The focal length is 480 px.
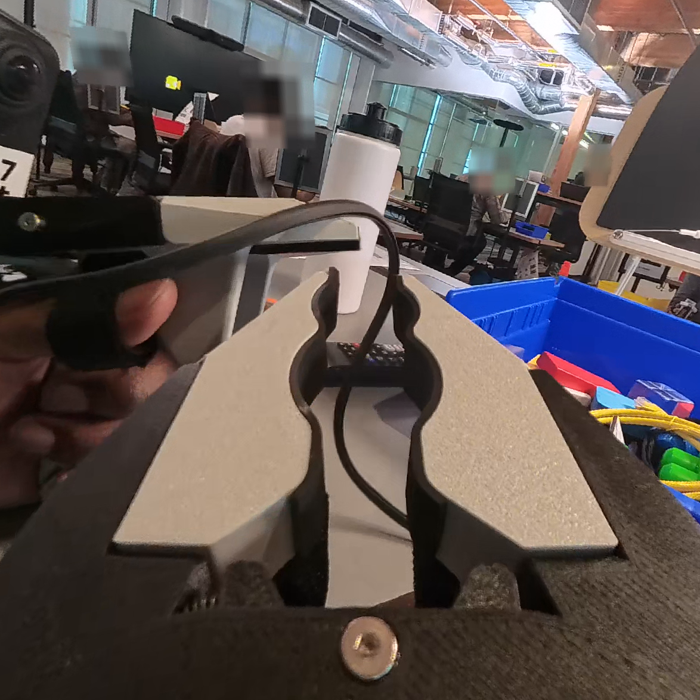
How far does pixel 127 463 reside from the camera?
0.078 meters

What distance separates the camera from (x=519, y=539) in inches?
2.60

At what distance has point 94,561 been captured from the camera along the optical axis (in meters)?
0.065

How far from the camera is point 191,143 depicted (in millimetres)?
2548

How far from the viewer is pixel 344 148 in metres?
0.471

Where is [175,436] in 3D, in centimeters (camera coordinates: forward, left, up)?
(8.2, 2.9, -1.4)

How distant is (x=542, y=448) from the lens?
0.078 meters

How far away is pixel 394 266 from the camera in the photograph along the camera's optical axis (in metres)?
0.184

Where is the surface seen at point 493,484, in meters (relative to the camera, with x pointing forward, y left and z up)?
(0.073, -0.022, -0.020)

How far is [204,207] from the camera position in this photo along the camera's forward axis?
153 millimetres

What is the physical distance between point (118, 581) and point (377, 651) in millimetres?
33

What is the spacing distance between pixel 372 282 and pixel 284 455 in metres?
0.633

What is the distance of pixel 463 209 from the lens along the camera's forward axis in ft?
13.921

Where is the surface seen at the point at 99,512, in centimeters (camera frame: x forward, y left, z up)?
(7.1, 3.5, -2.2)
